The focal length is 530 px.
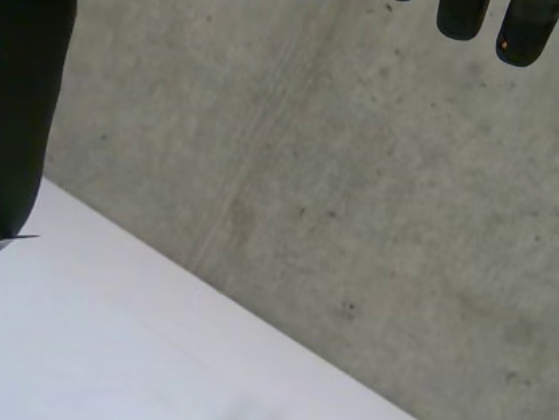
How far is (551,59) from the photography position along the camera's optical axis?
1.883 ft

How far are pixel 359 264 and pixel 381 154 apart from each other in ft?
0.457

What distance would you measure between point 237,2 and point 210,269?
359 millimetres

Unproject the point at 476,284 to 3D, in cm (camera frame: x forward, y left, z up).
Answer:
(61.9, -23.3, -8.7)

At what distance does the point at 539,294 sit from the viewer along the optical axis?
23.55 inches

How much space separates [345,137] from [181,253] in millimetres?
278

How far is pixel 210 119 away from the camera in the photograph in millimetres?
709

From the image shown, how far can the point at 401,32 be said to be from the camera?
62.3 centimetres

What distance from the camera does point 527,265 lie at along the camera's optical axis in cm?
60.0

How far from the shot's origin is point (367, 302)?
0.662m

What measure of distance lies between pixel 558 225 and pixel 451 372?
21.5cm

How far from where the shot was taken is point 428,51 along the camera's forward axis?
614 millimetres

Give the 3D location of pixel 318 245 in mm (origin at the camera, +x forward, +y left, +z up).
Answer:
(676, -51, -44)

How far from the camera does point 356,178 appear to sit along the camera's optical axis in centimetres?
65.4

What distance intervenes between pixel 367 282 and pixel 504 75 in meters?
0.296

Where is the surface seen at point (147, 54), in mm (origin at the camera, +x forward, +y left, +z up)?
(731, 184, 218)

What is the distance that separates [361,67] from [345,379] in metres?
0.384

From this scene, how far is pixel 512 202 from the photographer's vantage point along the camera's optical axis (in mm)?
599
